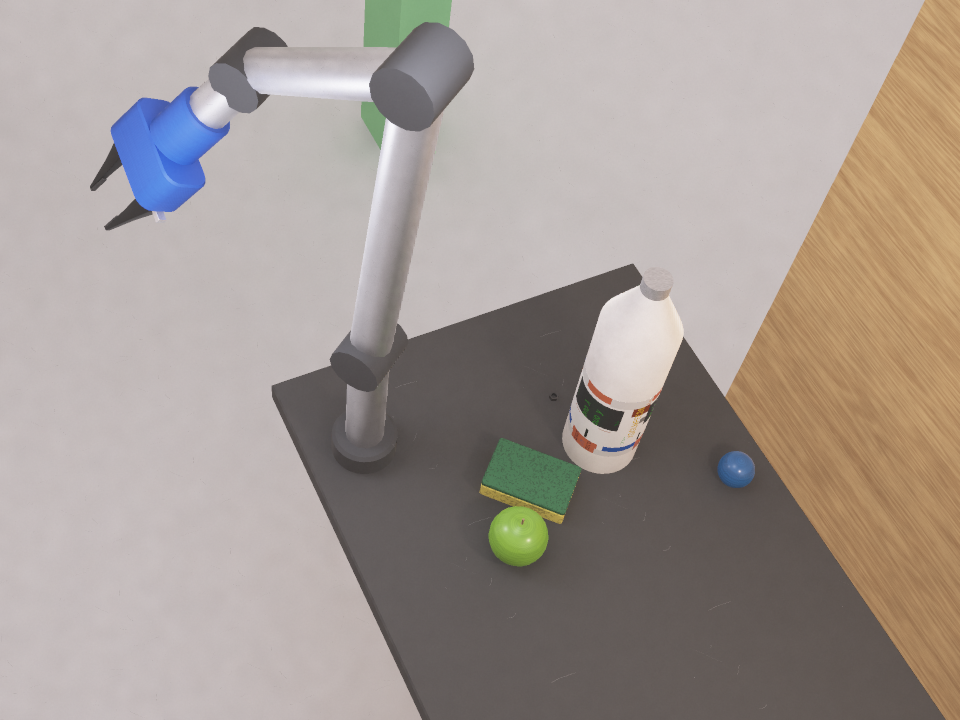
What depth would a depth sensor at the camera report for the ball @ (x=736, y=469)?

roughly 1.40m

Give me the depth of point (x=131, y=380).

roughly 2.37m

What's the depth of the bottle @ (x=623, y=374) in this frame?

roughly 1.26m

